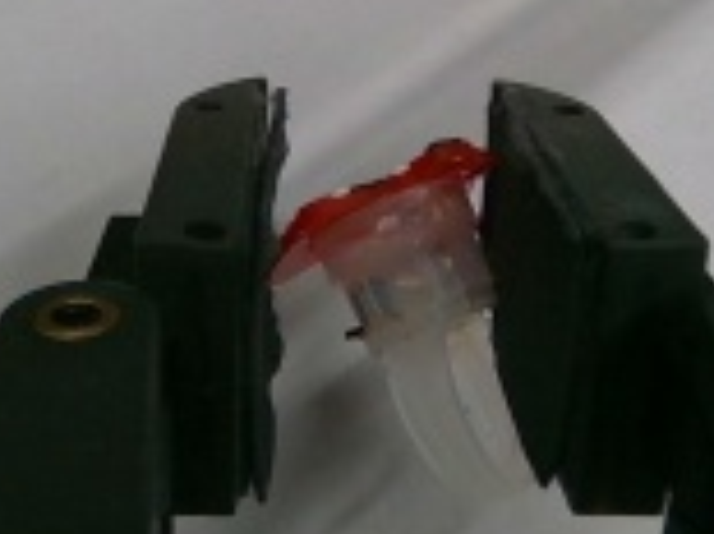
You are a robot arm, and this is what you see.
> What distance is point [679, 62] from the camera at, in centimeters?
15.9
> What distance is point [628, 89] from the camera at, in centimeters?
15.5
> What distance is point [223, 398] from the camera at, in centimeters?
8.0
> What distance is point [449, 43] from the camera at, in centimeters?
15.2
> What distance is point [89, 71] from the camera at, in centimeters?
13.7
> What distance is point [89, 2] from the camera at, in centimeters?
14.2
